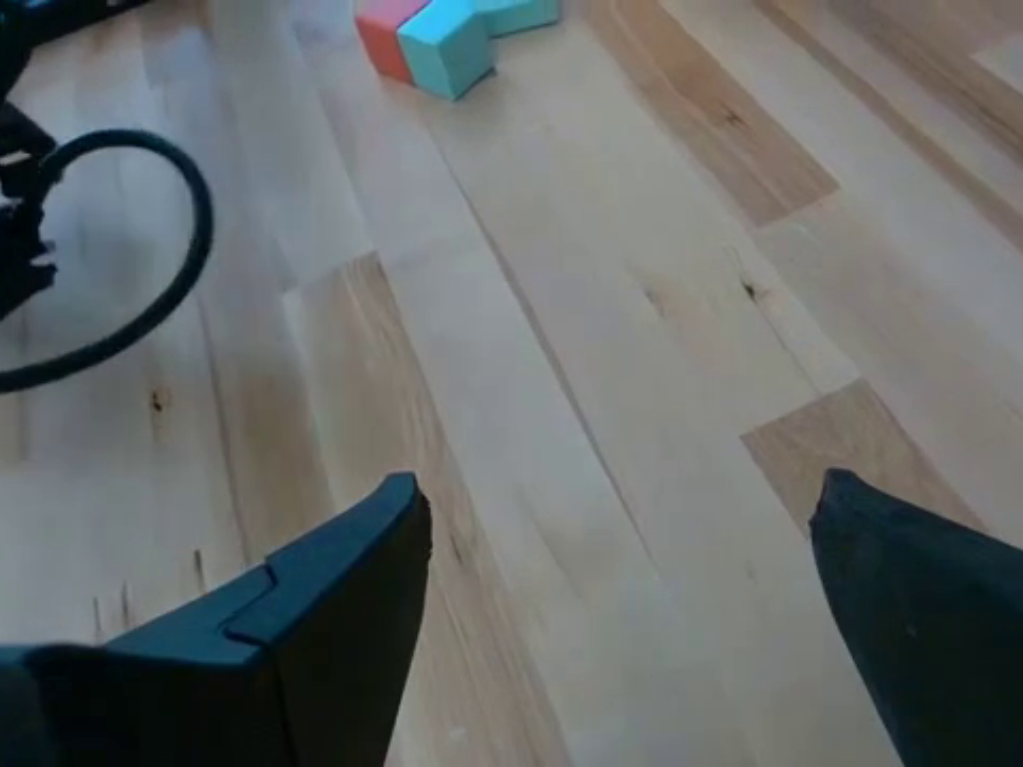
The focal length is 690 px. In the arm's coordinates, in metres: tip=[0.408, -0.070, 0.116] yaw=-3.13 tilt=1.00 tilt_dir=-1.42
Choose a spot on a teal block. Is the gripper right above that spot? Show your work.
Teal block: at (444, 35)
Where the gripper would land: (673, 674)
Offset right in the picture ≈ -0.073 m
Offset up in the picture ≈ 0.270 m
Picture right, in the arm's axes = (cos(yaw), sin(yaw)) = (cos(-3.13), sin(-3.13)) = (-1.000, -0.012)
Picture up, in the arm's axes = (-sin(yaw), cos(yaw)) = (0.012, -1.000)
Move = offset right · picture right + offset up · picture up = -0.073 · (-1.000, -0.012) + 0.270 · (0.012, -1.000) = (0.076, -0.269) m
New position = tip + move = (0.408, -0.070) + (0.076, -0.269) = (0.484, -0.339) m
Distance to move = √(0.076² + (-0.269)²) = 0.280 m
Lined up (within 0.02 m)? 0.280 ≥ 0.02, so no
